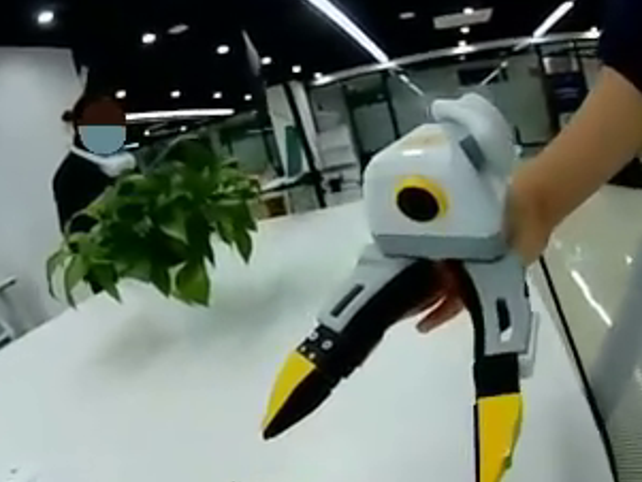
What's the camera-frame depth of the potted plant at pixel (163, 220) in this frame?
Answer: Approx. 26.0 inches.
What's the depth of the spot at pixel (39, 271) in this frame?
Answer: Approx. 109.8 inches.
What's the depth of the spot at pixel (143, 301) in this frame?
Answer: Approx. 42.2 inches.
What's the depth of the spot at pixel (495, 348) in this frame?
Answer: Approx. 7.9 inches.
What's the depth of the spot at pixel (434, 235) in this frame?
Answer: Approx. 9.2 inches.
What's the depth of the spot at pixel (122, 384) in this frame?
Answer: Approx. 23.6 inches.
